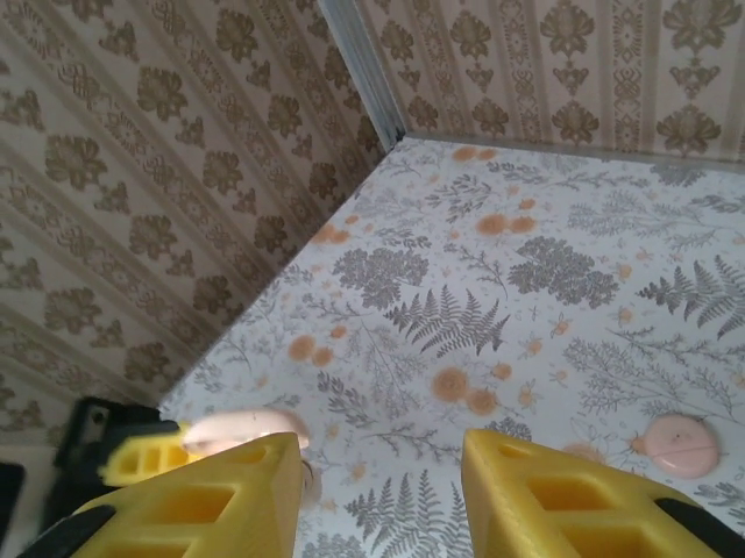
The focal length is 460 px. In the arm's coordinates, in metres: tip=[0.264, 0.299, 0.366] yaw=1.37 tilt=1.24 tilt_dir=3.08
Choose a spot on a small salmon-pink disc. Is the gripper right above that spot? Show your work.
Small salmon-pink disc: at (679, 443)
Where the gripper would land: below the picture
Gap right in the picture ≈ 0.121 m
Gap up in the picture ≈ 0.112 m
Picture right, in the arm's axes = (cos(yaw), sin(yaw)) = (cos(1.37), sin(1.37)) = (0.199, 0.980)
Picture up, in the arm's axes = (-sin(yaw), cos(yaw)) = (-0.980, 0.199)
Move = gap right * picture right + gap up * picture up = 0.121 * (0.199, 0.980) + 0.112 * (-0.980, 0.199) = (-0.086, 0.141) m
Goal = tip + move = (0.264, 0.299) + (-0.086, 0.141) = (0.178, 0.440) m
Length of the move = sqrt((-0.086)^2 + 0.141^2) = 0.165 m
Lined up (within 0.02 m)? 0.165 >= 0.02, so no
